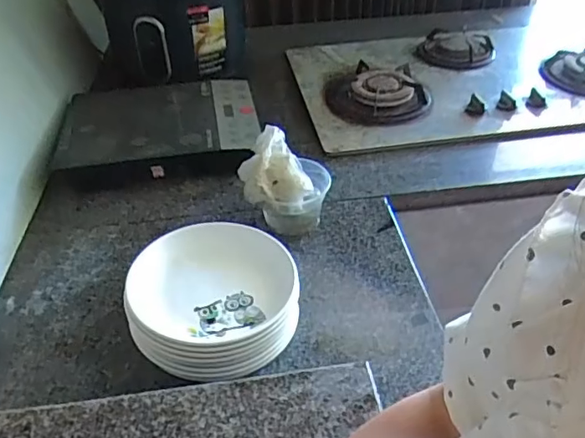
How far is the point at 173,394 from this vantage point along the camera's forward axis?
0.50 metres

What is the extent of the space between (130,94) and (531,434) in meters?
1.03

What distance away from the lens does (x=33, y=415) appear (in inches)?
19.30

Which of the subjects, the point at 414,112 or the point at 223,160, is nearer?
the point at 223,160

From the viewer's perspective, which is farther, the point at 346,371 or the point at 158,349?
the point at 158,349

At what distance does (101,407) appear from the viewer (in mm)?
495

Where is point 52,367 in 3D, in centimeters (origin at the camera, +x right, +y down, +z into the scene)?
(-30.0, 18.6, 66.2)

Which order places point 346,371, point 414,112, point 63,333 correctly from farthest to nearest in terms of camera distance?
point 414,112
point 63,333
point 346,371

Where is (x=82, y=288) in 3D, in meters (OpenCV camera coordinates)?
(-0.304, 0.101, 0.767)

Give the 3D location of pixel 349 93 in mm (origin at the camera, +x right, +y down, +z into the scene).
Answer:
(119, -264, 1109)

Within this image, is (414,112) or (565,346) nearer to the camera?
(565,346)

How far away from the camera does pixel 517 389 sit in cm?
24.1

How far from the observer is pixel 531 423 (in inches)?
9.19

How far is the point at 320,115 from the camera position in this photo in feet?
3.53

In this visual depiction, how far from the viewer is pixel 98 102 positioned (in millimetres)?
1081

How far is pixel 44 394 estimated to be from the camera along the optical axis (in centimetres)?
63.4

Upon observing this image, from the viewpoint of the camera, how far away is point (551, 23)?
126.0cm

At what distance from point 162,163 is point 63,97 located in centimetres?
33.3

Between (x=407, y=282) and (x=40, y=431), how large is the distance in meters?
0.49

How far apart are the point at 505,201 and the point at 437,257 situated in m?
0.18

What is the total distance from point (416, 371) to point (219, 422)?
0.892 ft

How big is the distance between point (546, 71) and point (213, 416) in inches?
43.66

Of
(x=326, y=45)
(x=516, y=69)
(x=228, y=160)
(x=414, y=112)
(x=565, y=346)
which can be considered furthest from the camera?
(x=326, y=45)
